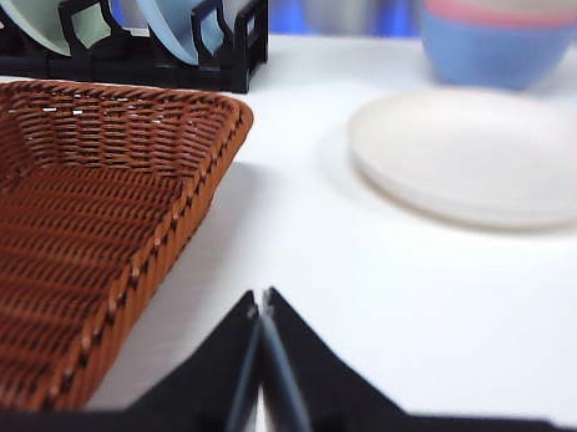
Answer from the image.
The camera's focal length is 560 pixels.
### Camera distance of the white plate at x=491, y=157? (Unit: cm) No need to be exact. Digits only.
45

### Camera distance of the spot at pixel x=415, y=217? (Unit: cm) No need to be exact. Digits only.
38

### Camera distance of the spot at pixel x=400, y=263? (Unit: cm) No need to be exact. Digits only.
34

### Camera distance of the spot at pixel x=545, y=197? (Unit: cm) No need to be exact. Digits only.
40

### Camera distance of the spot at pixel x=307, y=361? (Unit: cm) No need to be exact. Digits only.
10

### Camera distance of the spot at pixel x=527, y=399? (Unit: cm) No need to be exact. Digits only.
26

